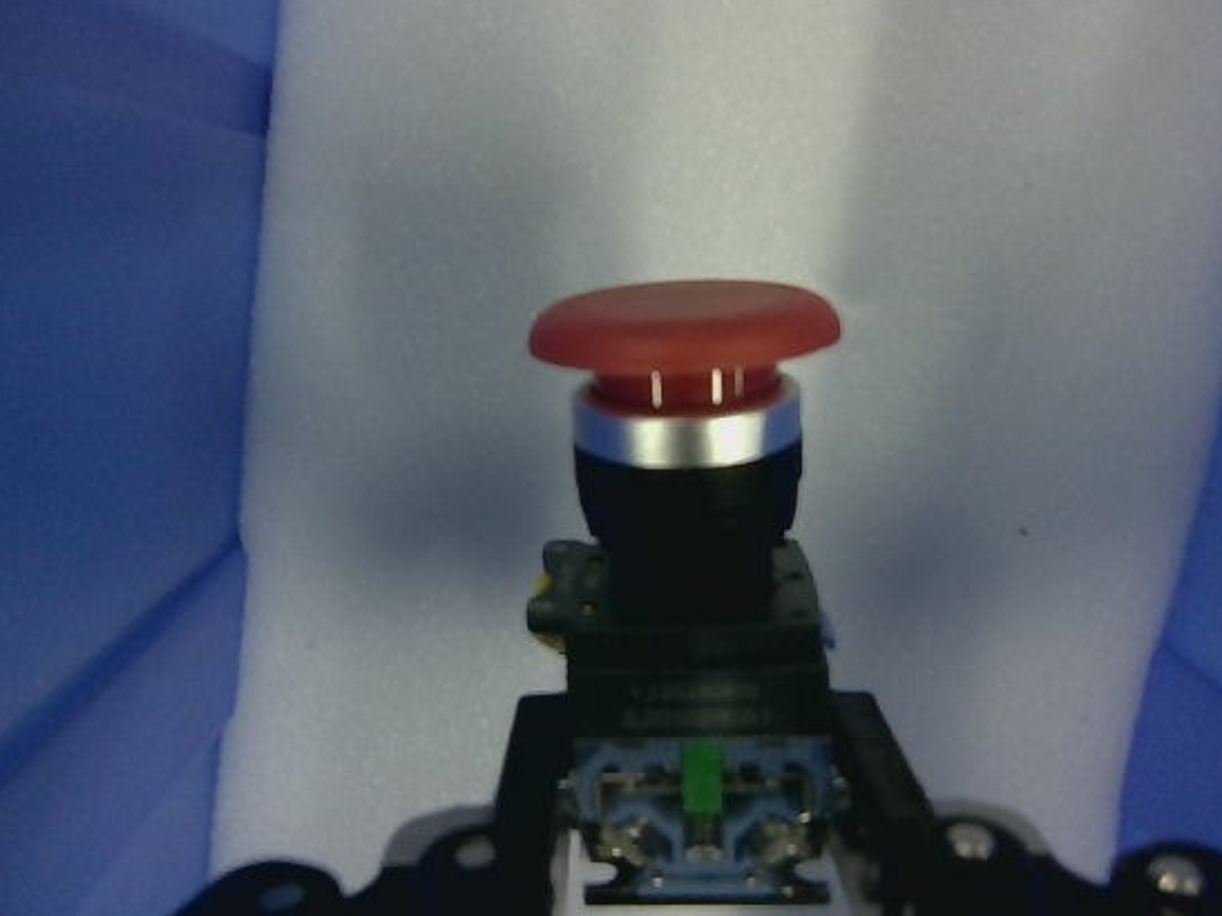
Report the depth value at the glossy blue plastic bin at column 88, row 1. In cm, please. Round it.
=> I'd estimate 12 centimeters.
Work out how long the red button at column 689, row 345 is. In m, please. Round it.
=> I'd guess 0.04 meters.
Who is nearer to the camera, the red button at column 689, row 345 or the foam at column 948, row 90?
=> It's the red button.
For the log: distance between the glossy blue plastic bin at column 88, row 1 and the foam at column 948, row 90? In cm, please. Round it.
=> My estimate is 13 centimeters.
